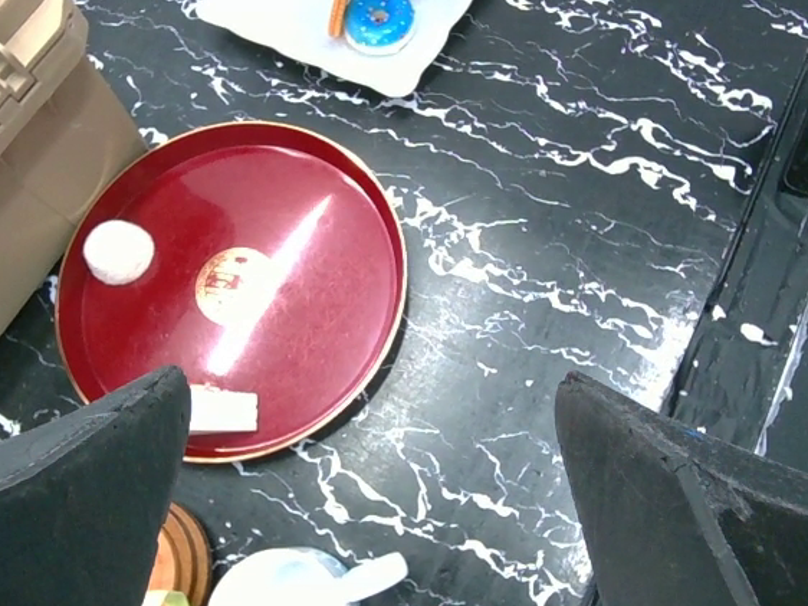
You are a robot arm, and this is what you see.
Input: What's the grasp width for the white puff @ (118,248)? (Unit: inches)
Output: 2.2 in
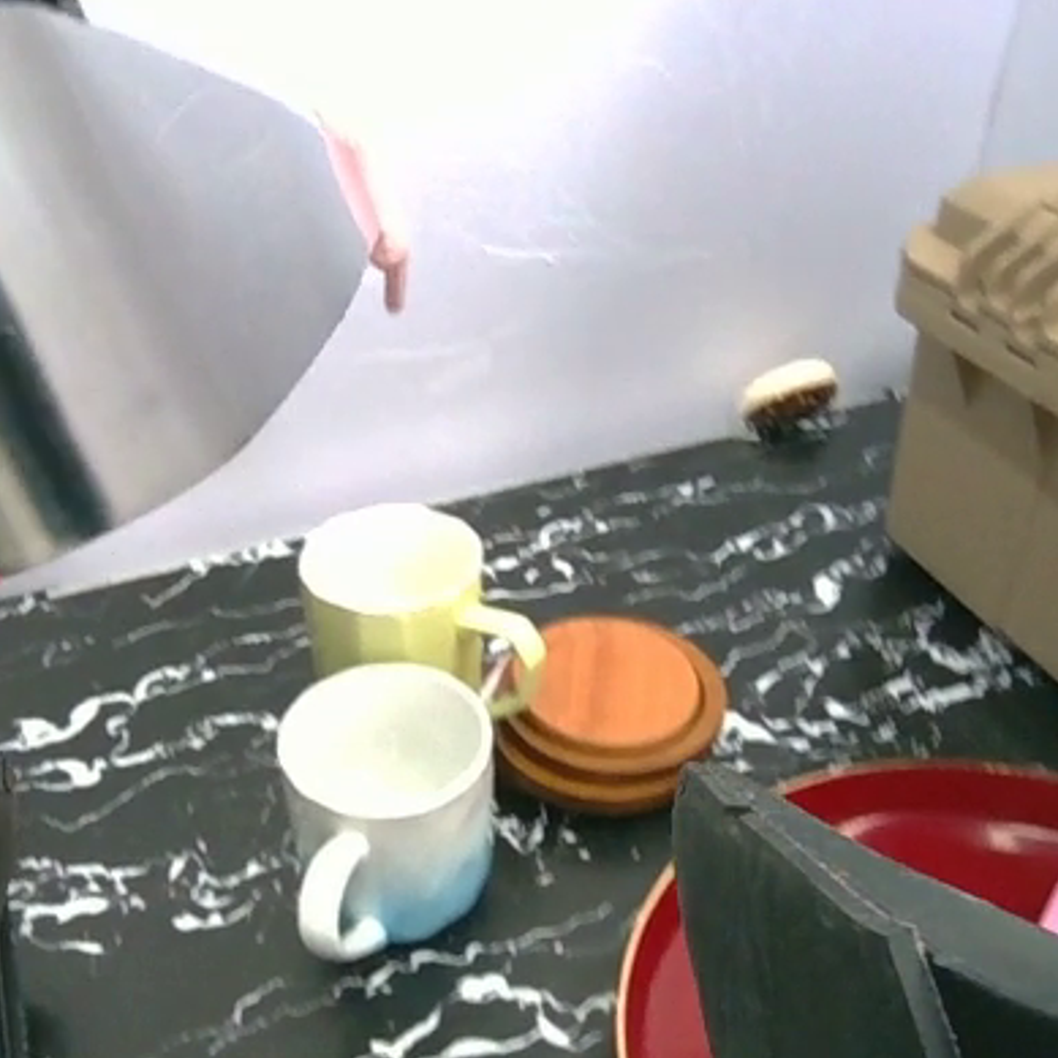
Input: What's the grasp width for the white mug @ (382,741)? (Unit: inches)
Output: 3.1 in
